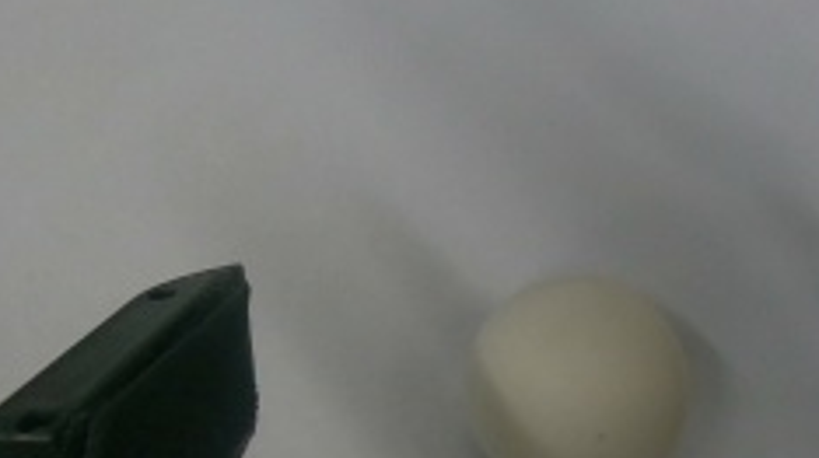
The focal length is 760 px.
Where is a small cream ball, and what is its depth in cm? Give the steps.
Location: (575, 386)
Opposite edges: (474, 389), (694, 389)
Size in pixels = 694 - 474 = 220 px
True size ≈ 3.8 cm
Distance = focal length * true size / size in pixels = 760 * 3.8 / 220 = 13.1 cm
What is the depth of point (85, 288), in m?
0.166
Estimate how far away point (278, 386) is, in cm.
16.0
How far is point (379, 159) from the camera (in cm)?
17.2
